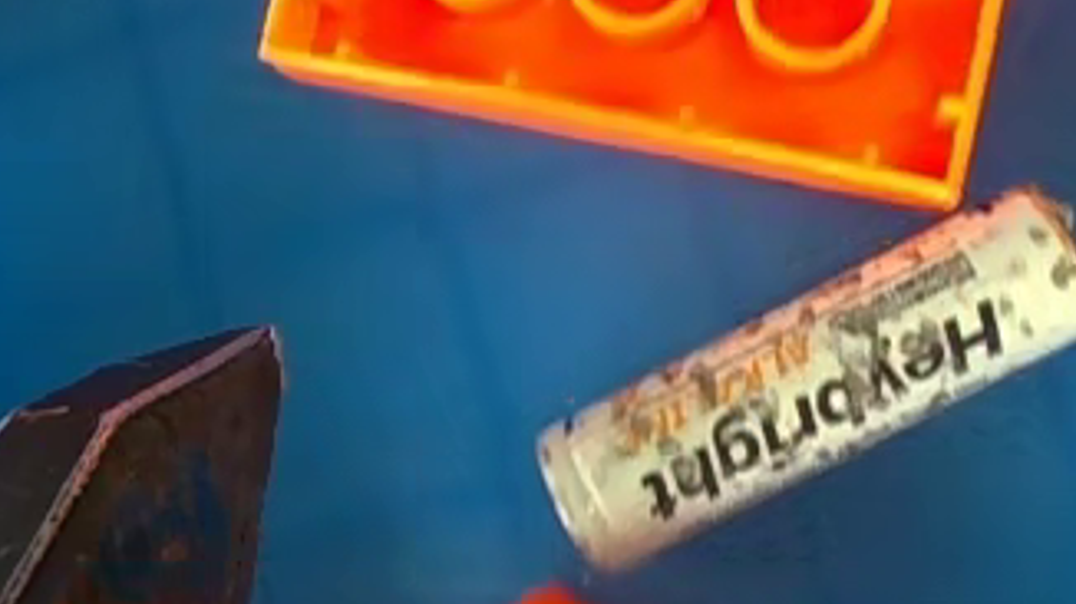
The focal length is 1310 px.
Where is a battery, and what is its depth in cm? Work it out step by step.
Location: (975, 298)
Edges: (784, 309), (856, 451)
Apparent size = √((856 − 784)² + (451 − 309)²) = 159 px
Real size ≈ 1.3 cm
Distance from the camera = focal length × real size ÷ apparent size = 1310 × 1.3 ÷ 159 = 10.7 cm
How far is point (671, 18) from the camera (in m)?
0.107
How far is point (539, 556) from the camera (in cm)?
11.8
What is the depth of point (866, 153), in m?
0.106
